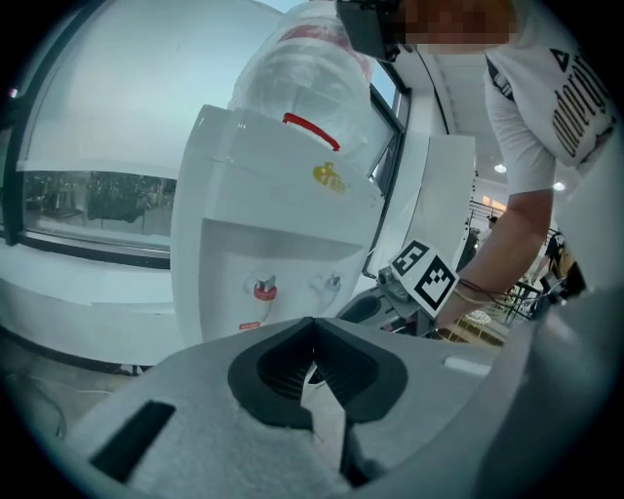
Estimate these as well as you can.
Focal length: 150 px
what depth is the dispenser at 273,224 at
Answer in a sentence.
That's 14.3 centimeters.
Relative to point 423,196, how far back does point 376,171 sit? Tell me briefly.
About 30.2 centimeters further away.
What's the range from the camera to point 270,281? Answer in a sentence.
I'd estimate 14.8 centimeters.
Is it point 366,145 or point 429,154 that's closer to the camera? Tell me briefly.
Looks like point 366,145.
